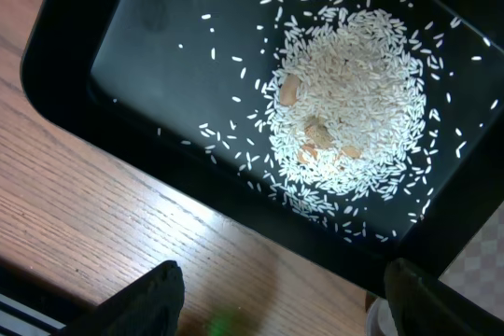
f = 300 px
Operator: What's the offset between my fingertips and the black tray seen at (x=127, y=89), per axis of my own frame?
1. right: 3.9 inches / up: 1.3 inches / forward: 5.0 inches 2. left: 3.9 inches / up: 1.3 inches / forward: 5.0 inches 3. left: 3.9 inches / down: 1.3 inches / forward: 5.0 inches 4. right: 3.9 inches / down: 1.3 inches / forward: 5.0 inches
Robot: 2.
